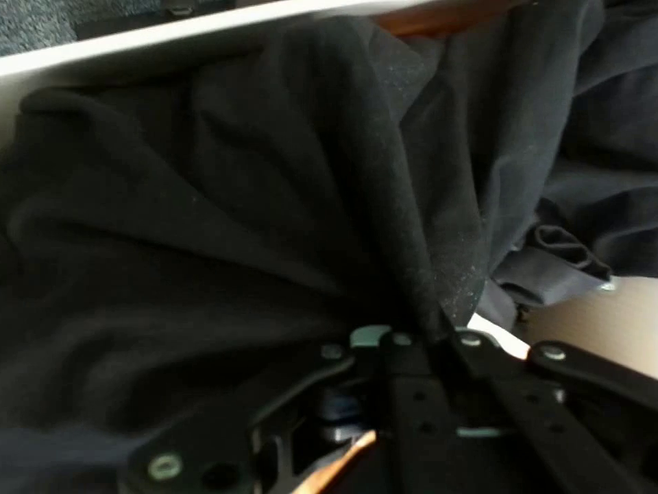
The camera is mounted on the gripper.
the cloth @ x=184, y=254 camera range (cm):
15.3
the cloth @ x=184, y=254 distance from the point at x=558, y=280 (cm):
22.3
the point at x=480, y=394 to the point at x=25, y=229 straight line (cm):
13.9
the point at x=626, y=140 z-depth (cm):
25.6
